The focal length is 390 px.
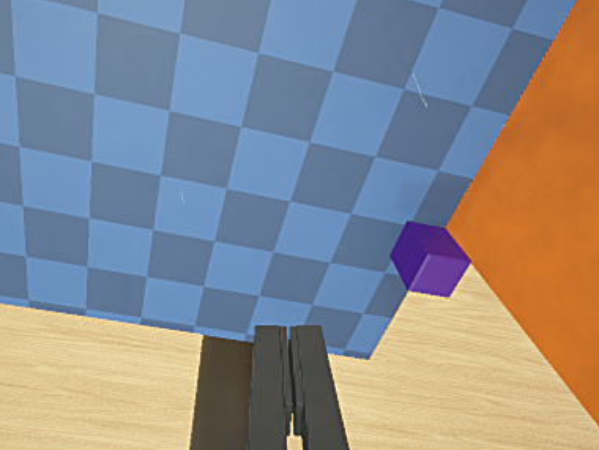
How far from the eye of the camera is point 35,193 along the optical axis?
209 mm

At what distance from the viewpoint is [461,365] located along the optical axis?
1380 millimetres

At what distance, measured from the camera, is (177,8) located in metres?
0.169

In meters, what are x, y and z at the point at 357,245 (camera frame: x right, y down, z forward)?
(0.034, 0.012, 0.258)

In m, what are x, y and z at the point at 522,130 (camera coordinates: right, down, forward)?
(0.254, -0.113, 0.489)

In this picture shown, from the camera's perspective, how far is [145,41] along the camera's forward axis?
175mm

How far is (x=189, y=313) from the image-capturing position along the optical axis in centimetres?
27.5

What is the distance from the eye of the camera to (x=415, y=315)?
1.226 metres

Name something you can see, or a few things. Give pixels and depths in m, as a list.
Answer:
- block (429,259): 0.225 m

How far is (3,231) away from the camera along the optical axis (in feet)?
0.722

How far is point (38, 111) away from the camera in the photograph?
0.185 meters
